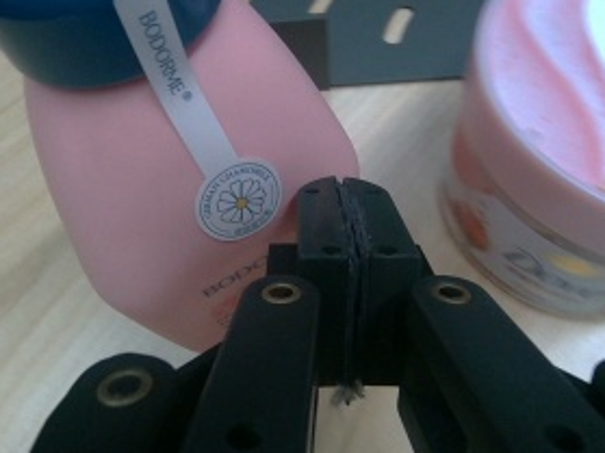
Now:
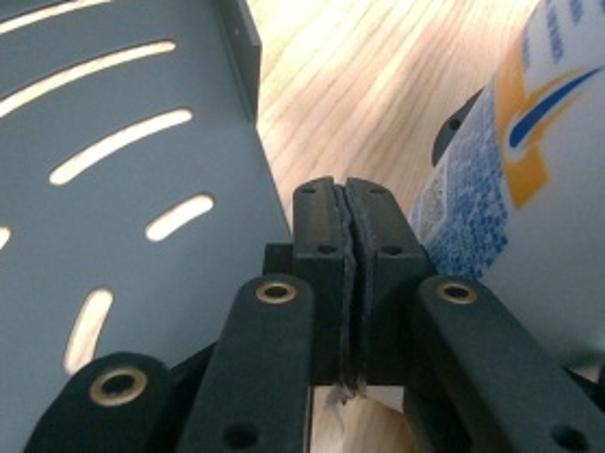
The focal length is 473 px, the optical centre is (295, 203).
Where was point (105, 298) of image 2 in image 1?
[406, 12]
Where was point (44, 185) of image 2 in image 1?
out of view
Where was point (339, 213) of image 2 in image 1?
on the gripper
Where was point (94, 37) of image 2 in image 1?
out of view
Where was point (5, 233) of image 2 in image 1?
out of view
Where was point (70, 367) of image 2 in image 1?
[385, 41]
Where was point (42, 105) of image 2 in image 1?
out of view
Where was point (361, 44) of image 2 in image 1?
out of view
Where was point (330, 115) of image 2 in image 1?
out of view
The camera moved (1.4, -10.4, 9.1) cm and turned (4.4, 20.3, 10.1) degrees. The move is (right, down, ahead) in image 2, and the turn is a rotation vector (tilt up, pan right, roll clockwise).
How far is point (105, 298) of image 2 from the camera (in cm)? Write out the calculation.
Match in image 1: (406, 12)
Lens distortion: small
Corrected for the turn = (406, 12) rotated by (-4.4, -20.3, -10.1) degrees = (205, 53)
Parallax in y = 53 - 298 = -245 px
Pixels from centre = 53 - 203 = -150 px
Depth = (focal length * move down - pixels from centre * move ahead) / parallax = (473 * (-10.4) - (-150) * 9.1) / (-245) = (-4919.2 - (-1365)) / (-245) = -3554.2 / (-245) = 14.5 cm
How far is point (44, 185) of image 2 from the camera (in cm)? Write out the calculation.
Match in image 1: out of view, so can't triangulate
Depth ~ 16.2 cm
